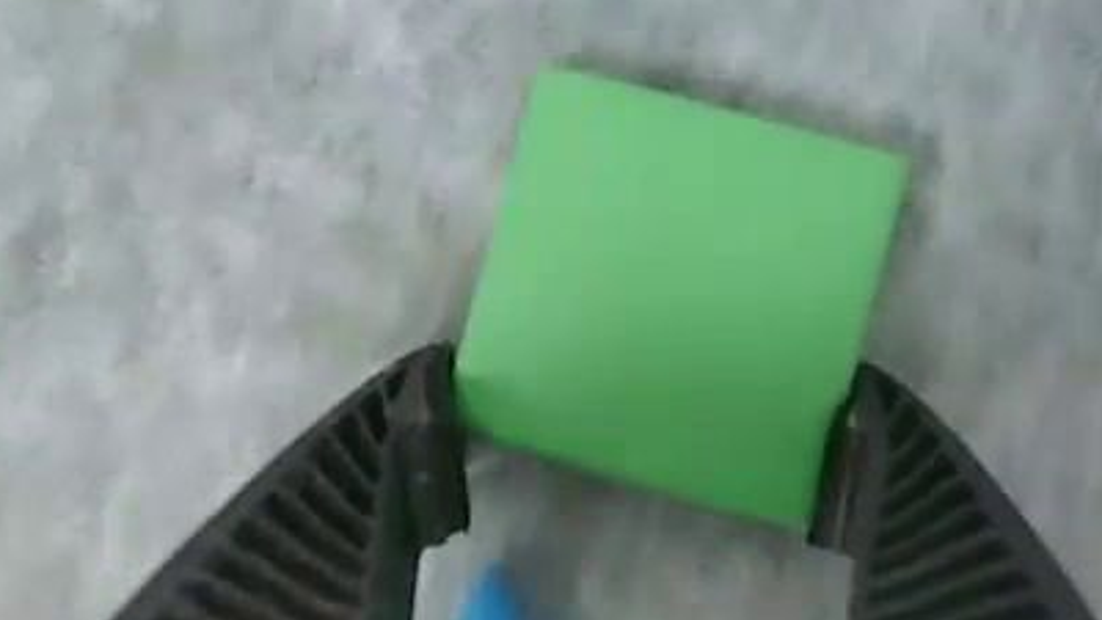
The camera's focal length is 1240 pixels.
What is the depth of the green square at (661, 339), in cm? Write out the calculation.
Actual size ≈ 3.6 cm
Edge pixels: (623, 481), (725, 110)
Apparent size = √((725 − 623)² + (481 − 110)²) = 385 px
Depth = focal length × actual size ÷ apparent size = 1240 × 3.6 ÷ 385 = 11.6 cm
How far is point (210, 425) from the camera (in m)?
0.124
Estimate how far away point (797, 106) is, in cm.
12.1
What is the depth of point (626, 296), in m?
0.114
